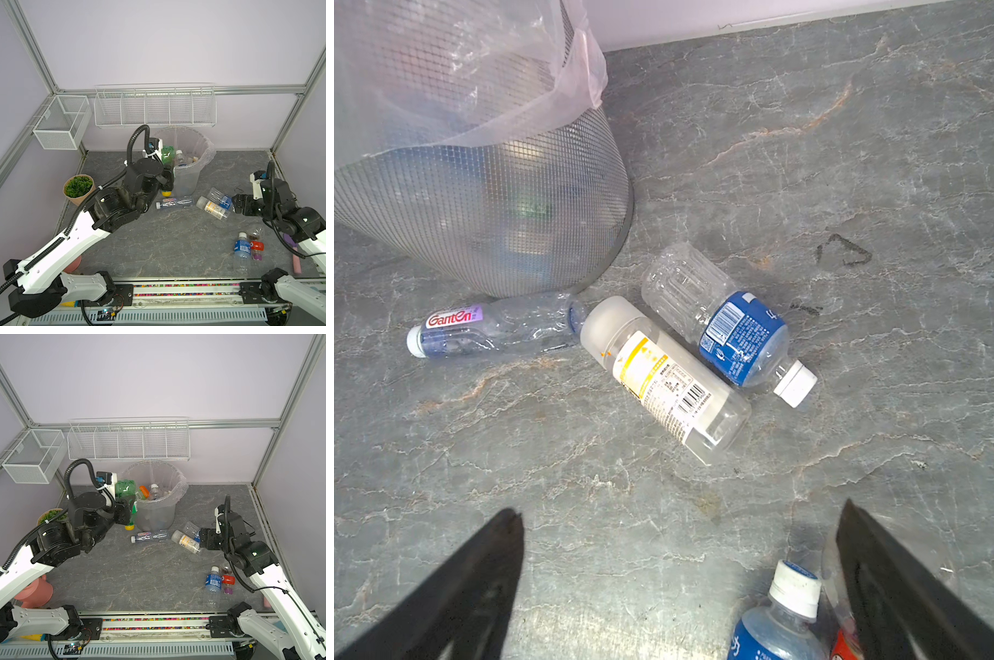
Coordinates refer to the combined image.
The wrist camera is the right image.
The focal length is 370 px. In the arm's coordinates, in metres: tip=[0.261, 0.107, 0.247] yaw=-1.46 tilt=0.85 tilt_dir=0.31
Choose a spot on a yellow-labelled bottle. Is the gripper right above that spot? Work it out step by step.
Yellow-labelled bottle: at (665, 379)
Where the gripper would land: (738, 485)
Error right in the image ≈ -0.048 m
Error up in the image ≈ 0.074 m
Image right, in the arm's axes = (cos(yaw), sin(yaw)) = (cos(-1.46), sin(-1.46)) = (0.111, -0.994)
Image up, in the arm's axes = (-sin(yaw), cos(yaw)) = (0.994, 0.111)
Move = error right · image right + error up · image up = -0.048 · (0.111, -0.994) + 0.074 · (0.994, 0.111) = (0.068, 0.056) m
Goal = tip + move = (0.261, 0.107) + (0.068, 0.056) = (0.329, 0.163) m
Distance to move = √(0.068² + 0.056²) = 0.088 m
Lined up (within 0.02 m)? 0.088 ≥ 0.02, so no
